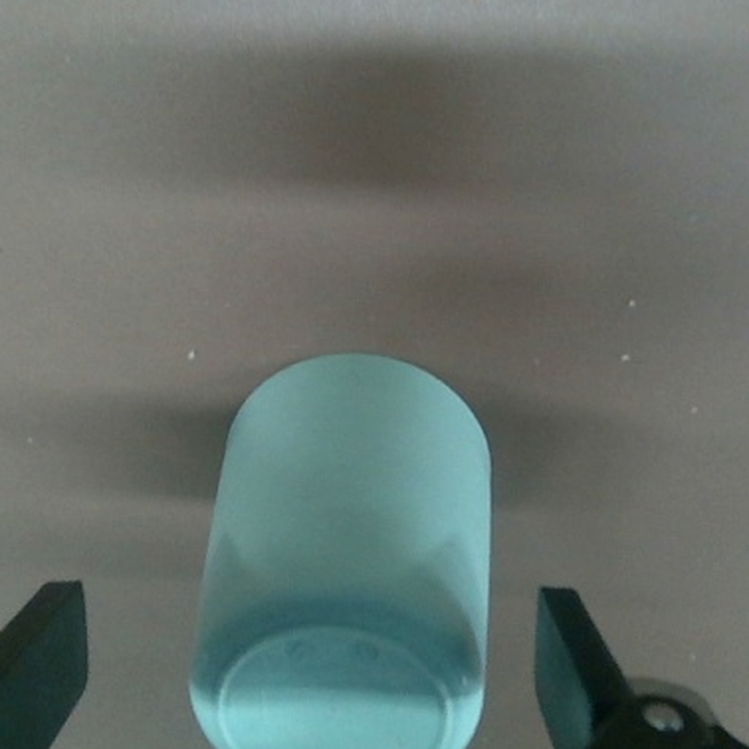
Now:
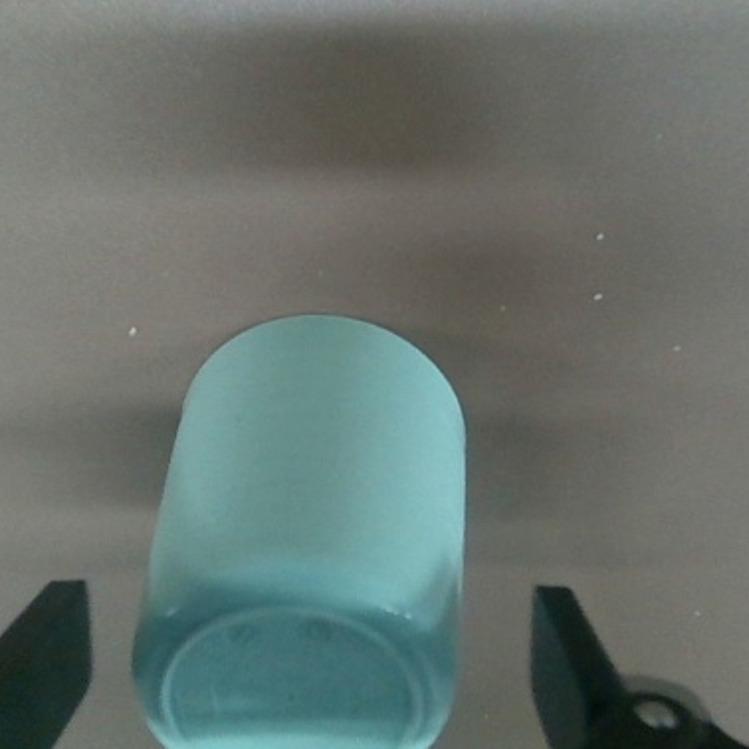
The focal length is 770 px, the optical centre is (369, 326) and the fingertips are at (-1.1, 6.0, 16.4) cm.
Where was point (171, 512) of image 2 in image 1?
[223, 534]
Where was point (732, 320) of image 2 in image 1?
[741, 362]
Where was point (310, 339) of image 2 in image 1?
[355, 378]
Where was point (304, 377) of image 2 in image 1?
[350, 415]
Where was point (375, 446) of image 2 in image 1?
[415, 484]
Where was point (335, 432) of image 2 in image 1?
[380, 470]
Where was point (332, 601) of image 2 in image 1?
[374, 625]
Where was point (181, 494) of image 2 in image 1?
[233, 518]
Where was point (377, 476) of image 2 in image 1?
[416, 513]
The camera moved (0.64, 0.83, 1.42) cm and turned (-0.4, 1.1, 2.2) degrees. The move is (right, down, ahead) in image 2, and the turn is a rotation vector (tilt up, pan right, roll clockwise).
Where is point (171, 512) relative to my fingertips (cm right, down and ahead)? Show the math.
Match in image 1: (223, 534)
Lens distortion: small
Without the rotation = (223, 534) rotated by (0.4, -1.1, -2.2) degrees = (216, 535)
Shift in x = 216 - 171 = 45 px
Pixels from centre = 216 - 369 = -153 px
Depth = (focal length * move right - pixels from centre * move ahead) / shift = (770 * 0.64 - (-153) * 1.42) / 45 = (492.8 - (-217.26)) / 45 = 710.06 / 45 = 15.8 cm
Right of the camera = (x - centre x) * depth / focal length = (171 - 369) * 15.8 / 770 = -4.1 cm
Down from the camera = (y - centre y) * depth / focal length = (512 - 326) * 15.8 / 770 = 3.8 cm
Offset = (right, down, depth) - fingertips = (-4.1, 3.8, 15.8) - (-1.1, 6.0, 16.4) = (-3.0, -2.2, -0.6) cm
Would the fingertips close on that exact spot? no
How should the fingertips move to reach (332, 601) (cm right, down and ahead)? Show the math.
Match in image 1: (374, 625)
Lens distortion: small
Without the rotation = (374, 625) rotated by (0.4, -1.1, -2.2) degrees = (371, 619)
Shift in x = 371 - 332 = 39 px
Pixels from centre = 371 - 369 = 2 px
Depth = (focal length * move right - pixels from centre * move ahead) / shift = (770 * 0.64 - 2 * 1.42) / 39 = (492.8 - 2.84) / 39 = 489.96 / 39 = 12.6 cm
Right of the camera = (x - centre x) * depth / focal length = (332 - 369) * 12.6 / 770 = -0.6 cm
Down from the camera = (y - centre y) * depth / focal length = (601 - 326) * 12.6 / 770 = 4.5 cm
Offset = (right, down, depth) - fingertips = (-0.6, 4.5, 12.6) - (-1.1, 6.0, 16.4) = (0.5, -1.5, -3.8) cm
Would the fingertips close on that exact spot? no
